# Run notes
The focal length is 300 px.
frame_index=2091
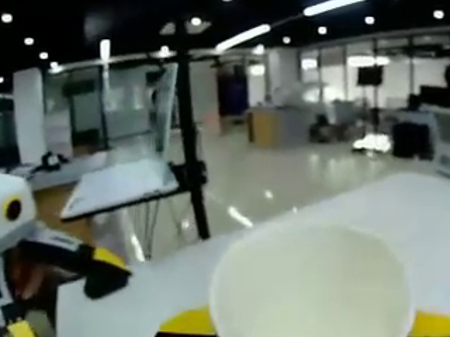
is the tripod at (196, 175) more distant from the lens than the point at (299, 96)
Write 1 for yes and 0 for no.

0

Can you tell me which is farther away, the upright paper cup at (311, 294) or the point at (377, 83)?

The point at (377, 83).

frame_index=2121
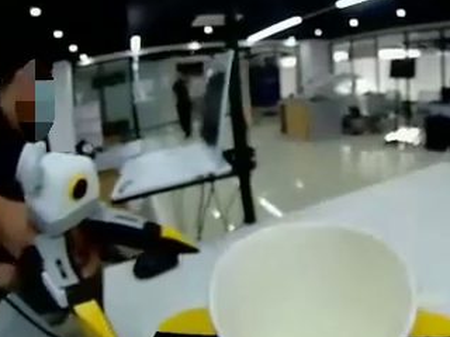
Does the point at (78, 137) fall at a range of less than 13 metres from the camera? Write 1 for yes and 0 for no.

1

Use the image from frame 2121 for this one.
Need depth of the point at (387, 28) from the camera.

4.79 metres.

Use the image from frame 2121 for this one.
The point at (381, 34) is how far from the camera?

4.90 metres.

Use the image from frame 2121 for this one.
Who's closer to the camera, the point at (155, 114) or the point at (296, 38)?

The point at (296, 38).

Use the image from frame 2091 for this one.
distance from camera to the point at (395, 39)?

4.84 metres.

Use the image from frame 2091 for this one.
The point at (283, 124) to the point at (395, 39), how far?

2.92 metres.

